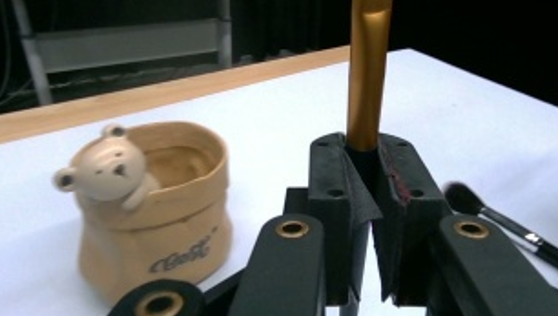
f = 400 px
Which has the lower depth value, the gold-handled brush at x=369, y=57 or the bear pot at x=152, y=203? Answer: the gold-handled brush
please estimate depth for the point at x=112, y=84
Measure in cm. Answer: 201.5 cm
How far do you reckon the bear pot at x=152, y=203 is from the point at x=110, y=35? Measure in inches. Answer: 63.5 in
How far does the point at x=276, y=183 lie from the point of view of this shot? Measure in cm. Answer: 32.6 cm
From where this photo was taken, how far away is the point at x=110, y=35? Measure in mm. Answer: 1604 mm
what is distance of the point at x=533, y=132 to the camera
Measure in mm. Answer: 423 mm
